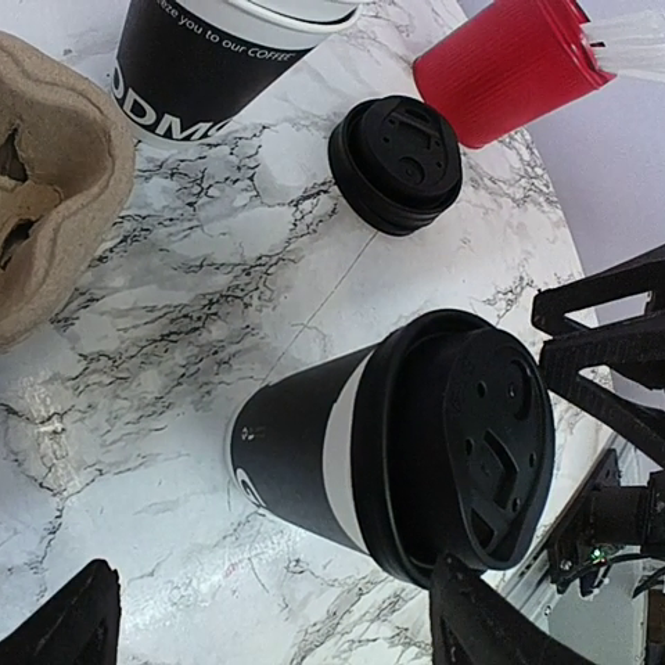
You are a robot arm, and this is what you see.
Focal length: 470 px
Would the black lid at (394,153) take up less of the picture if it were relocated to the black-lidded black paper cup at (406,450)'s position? no
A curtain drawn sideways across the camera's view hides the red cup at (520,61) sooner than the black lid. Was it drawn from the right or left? right
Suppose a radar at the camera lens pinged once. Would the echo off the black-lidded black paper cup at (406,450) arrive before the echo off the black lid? yes
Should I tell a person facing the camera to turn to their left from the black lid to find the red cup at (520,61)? yes
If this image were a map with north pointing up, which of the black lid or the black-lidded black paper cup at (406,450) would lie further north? the black lid
